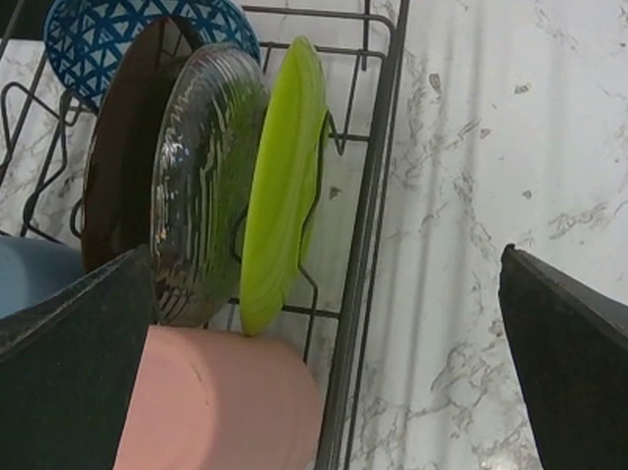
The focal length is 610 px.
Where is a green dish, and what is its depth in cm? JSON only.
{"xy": [284, 182], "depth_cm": 25.2}
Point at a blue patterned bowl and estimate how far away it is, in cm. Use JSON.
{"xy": [110, 5], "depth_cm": 32.4}
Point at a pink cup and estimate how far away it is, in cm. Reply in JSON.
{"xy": [221, 430], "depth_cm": 20.6}
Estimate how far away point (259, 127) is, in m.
0.29
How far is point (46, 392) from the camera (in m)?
0.09
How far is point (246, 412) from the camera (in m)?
0.23
